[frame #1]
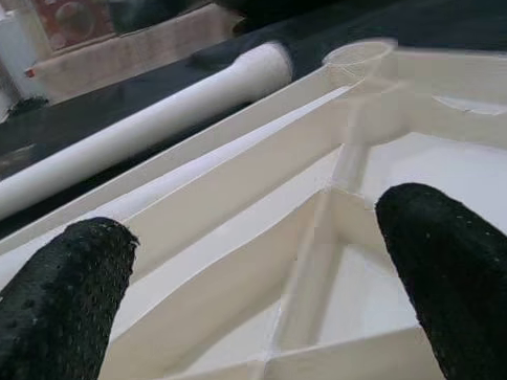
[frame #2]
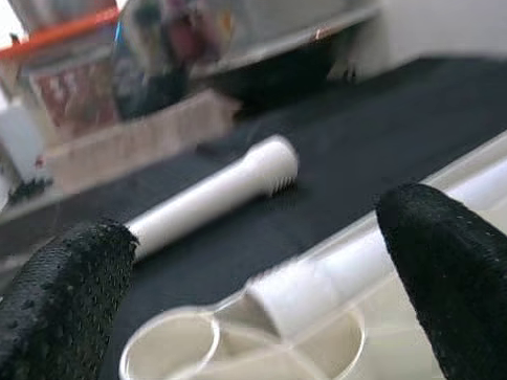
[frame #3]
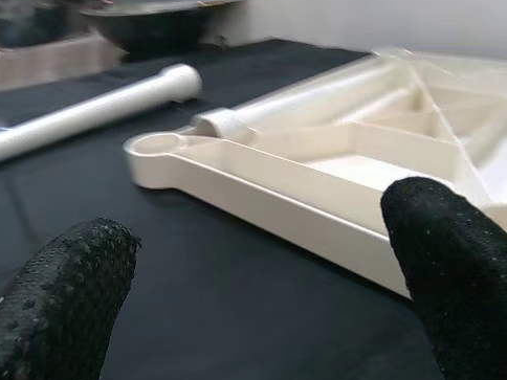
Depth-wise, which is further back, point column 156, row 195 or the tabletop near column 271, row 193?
point column 156, row 195
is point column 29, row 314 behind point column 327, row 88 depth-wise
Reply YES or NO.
NO
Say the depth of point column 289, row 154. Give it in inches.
~16.3 inches
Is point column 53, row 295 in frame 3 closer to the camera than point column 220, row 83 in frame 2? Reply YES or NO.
YES
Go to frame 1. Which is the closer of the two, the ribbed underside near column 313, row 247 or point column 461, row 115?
the ribbed underside near column 313, row 247
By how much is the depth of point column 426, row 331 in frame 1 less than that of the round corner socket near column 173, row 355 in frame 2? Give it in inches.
5.2 inches
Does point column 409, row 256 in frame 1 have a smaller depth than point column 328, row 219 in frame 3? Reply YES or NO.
YES
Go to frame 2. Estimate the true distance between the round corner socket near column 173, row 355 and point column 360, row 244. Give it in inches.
~4.6 inches
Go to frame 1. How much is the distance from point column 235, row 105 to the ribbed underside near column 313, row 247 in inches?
~9.4 inches
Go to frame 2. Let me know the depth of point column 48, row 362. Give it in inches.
~2.4 inches
